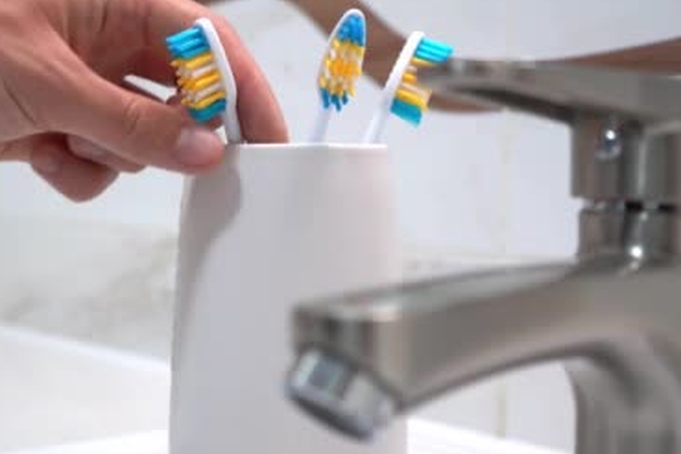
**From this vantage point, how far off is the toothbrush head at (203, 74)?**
Close to 45.9 cm.

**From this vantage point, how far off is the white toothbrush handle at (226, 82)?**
Close to 46.0 cm.

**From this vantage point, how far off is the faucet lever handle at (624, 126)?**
Close to 38.4 cm.

